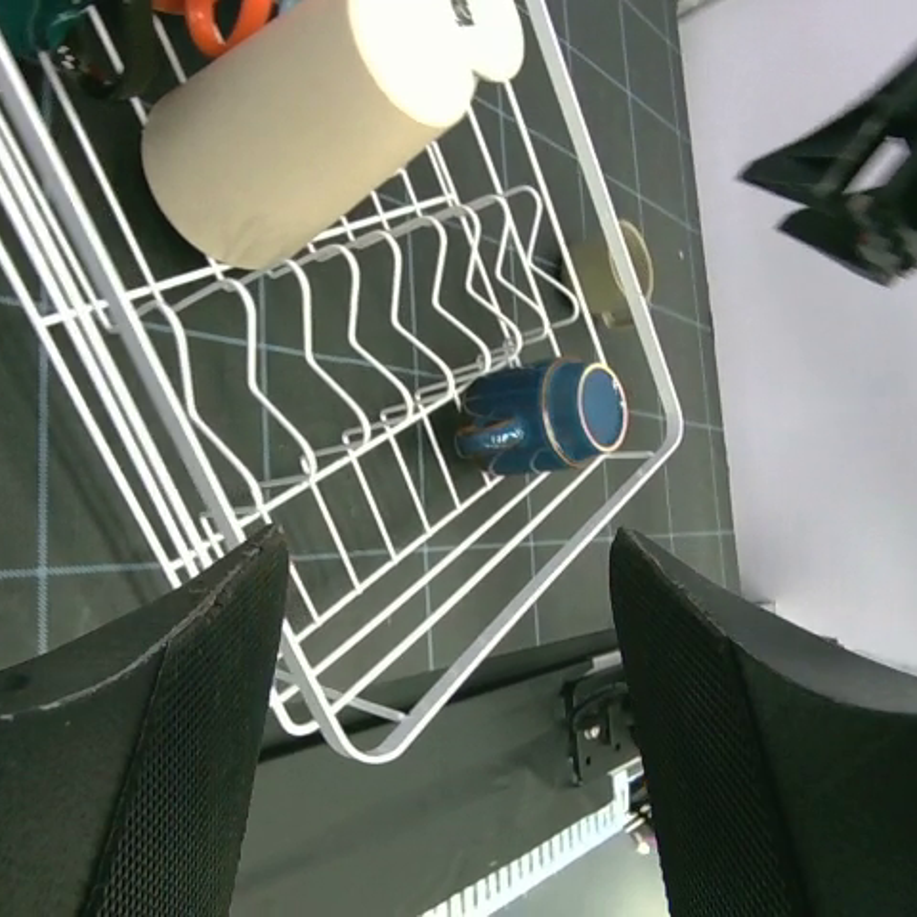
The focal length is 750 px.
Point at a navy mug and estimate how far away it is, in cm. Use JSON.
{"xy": [549, 415], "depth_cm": 40.5}
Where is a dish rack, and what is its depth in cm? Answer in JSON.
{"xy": [511, 314], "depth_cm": 54.4}
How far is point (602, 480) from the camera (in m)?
0.61
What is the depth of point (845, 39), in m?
0.79
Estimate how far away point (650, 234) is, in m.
0.73
